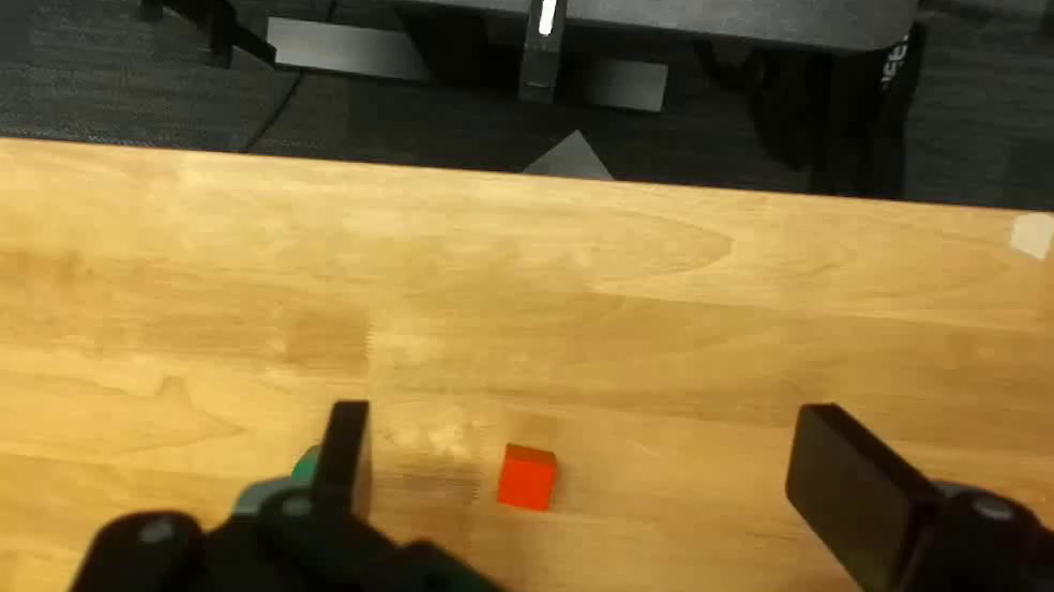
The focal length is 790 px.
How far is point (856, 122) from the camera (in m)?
1.191
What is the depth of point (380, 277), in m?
0.521
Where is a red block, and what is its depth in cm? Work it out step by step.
Position in the image: (528, 477)
Edges: (521, 509), (533, 447)
Span in the image = √((533 − 521)² + (509 − 447)²) = 63 px
Actual span ≈ 4.0 cm
Depth = focal length × actual span / span in the image = 790 × 4.0 / 63 = 50.2 cm
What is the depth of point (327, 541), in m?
0.107
